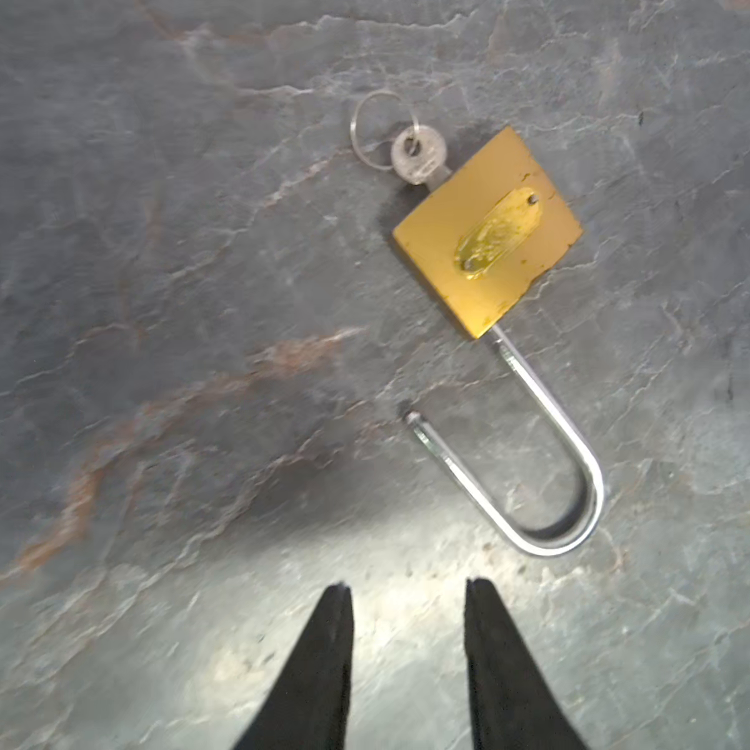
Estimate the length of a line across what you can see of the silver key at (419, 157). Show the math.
Actual size ≈ 1.9 cm
Endpoints: (392, 163), (446, 153)
Apparent size = sqrt((446 - 392)^2 + (163 - 153)^2) = 55 px
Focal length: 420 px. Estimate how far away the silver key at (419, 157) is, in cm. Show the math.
Depth = focal length * actual size / apparent size = 420 * 1.9 / 55 = 14.5 cm
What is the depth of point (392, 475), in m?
0.150
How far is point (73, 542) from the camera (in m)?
0.129
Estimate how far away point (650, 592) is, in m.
0.172
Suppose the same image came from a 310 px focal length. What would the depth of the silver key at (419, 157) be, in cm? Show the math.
Depth = focal length * actual size / apparent size = 310 * 1.9 / 55 = 10.7 cm
